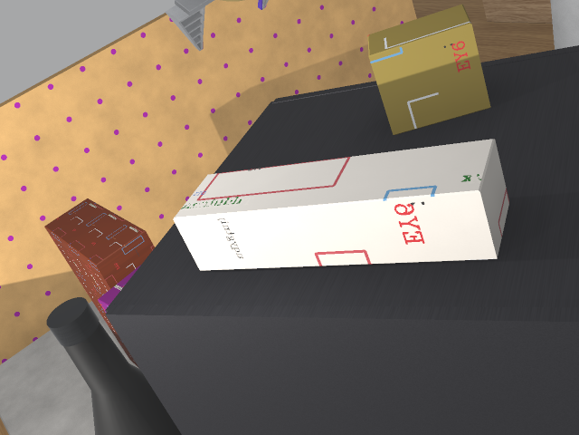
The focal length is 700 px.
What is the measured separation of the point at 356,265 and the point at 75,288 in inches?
31.55

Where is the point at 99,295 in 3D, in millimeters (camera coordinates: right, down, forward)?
(-217, 89, 788)

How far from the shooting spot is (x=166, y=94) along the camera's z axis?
108.4 cm

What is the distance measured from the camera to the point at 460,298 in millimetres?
322

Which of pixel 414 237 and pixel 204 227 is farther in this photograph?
pixel 204 227

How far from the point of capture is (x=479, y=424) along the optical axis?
348 mm

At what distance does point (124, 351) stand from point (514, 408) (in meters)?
0.663

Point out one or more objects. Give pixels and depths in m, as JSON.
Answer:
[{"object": "box", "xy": [351, 210], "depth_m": 0.348}]

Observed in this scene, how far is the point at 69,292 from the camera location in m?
1.071

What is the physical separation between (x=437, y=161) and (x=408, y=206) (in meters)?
0.031

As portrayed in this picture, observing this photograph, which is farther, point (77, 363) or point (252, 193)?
point (77, 363)

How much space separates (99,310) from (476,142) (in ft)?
2.039

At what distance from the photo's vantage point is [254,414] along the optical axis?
42.1cm

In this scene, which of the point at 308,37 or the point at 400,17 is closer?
the point at 308,37

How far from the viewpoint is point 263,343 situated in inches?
14.71

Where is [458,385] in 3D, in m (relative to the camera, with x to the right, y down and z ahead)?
(0.081, 0.080, 0.336)

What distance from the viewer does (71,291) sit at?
1.073 meters

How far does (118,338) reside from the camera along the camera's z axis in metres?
0.880
